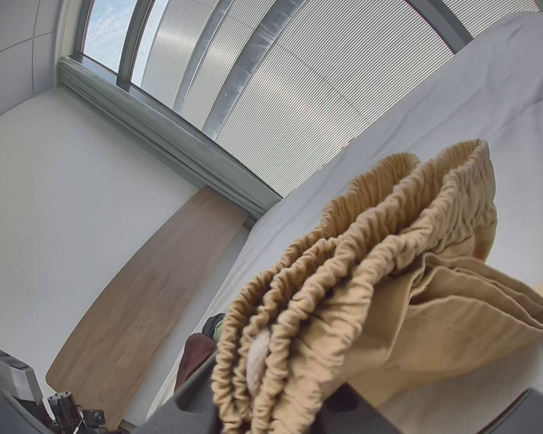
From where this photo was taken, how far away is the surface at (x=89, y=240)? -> 786 mm.
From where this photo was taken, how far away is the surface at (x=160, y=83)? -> 1118 mm.
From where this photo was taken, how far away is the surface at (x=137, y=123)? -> 1143 mm.
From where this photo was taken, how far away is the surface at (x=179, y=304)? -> 837 mm.
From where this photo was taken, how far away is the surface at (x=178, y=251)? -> 997 mm.
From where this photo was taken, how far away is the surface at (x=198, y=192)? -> 1299 mm.
